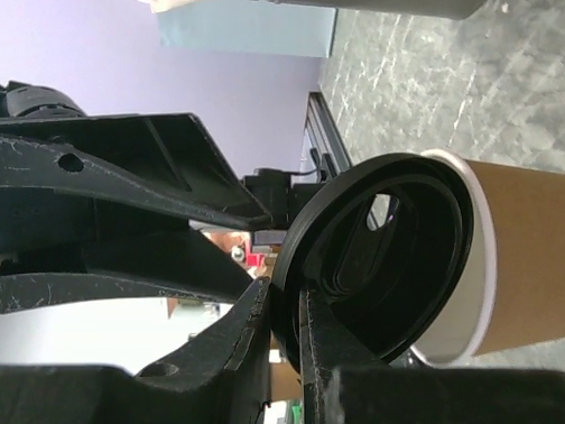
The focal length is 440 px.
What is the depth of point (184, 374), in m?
0.070
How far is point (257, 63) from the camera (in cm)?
81.4
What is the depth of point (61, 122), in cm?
18.7
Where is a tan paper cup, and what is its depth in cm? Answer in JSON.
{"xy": [559, 265], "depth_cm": 15.1}
